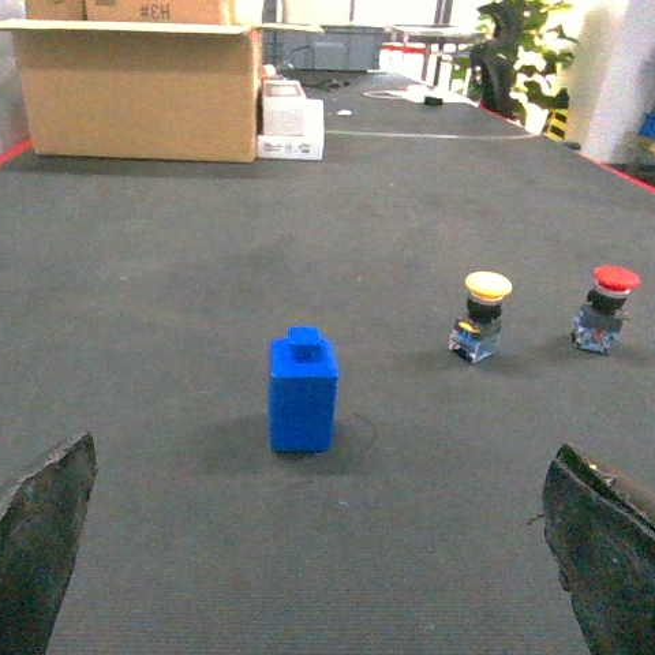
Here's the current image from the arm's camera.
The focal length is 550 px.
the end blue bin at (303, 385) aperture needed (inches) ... 1.8
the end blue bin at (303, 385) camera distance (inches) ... 14.8
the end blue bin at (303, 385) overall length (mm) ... 93
